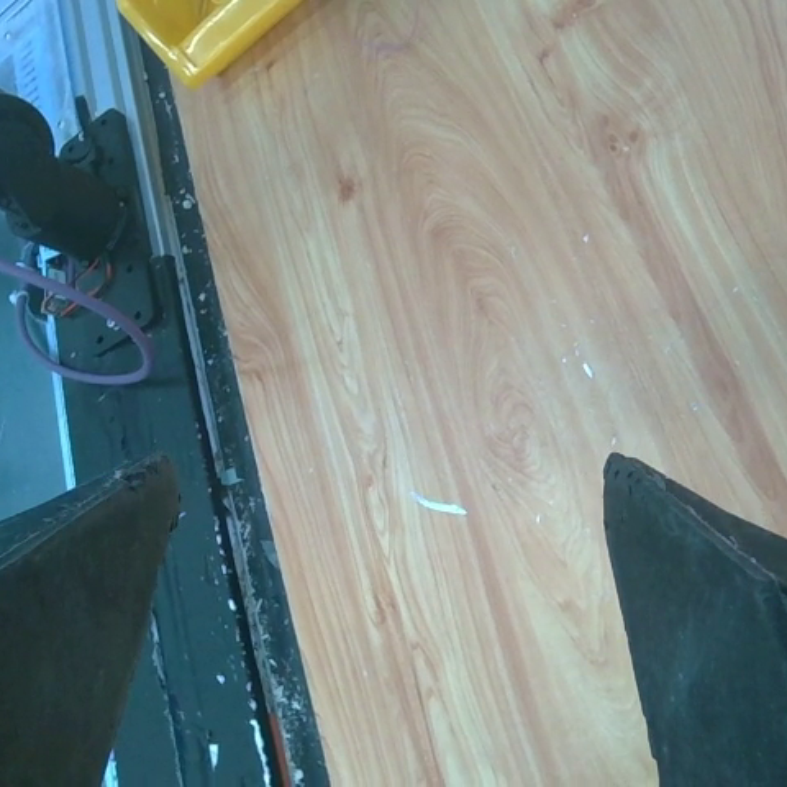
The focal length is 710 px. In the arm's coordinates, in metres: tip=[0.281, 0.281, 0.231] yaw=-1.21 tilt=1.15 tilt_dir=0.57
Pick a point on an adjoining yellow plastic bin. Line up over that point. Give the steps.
Adjoining yellow plastic bin: pixel (197, 31)
Going straight down, the gripper lands at: (592, 518)
Offset right in the picture ≈ -0.237 m
Offset up in the picture ≈ 0.332 m
Picture right, in the arm's axes = (cos(yaw), sin(yaw)) = (cos(-1.21), sin(-1.21)) = (0.353, -0.936)
Picture up, in the arm's axes = (-sin(yaw), cos(yaw)) = (0.936, 0.353)
Move = offset right · picture right + offset up · picture up = -0.237 · (0.353, -0.936) + 0.332 · (0.936, 0.353) = (0.227, 0.339) m
Target = tip + move = (0.281, 0.281) + (0.227, 0.339) = (0.508, 0.620) m
Distance to move = √(0.227² + 0.339²) = 0.408 m
Already lined up (within 0.02 m)? 0.408 ≥ 0.02, so no
